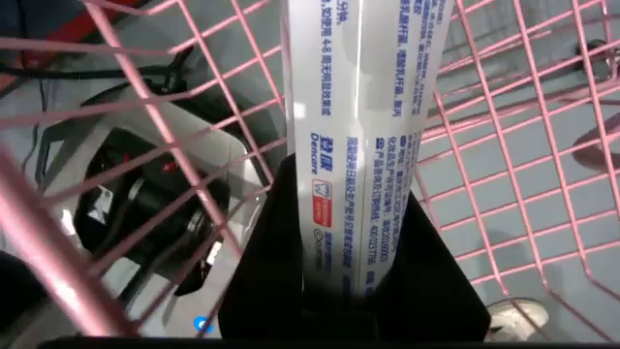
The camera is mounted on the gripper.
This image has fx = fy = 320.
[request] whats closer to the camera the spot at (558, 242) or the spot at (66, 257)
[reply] That would be the spot at (66, 257).
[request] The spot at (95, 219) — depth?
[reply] 76.1 centimetres.
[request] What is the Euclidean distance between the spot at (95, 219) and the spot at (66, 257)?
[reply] That's roughly 81.1 centimetres.
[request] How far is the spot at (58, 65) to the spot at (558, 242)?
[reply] Roughly 134.8 centimetres.
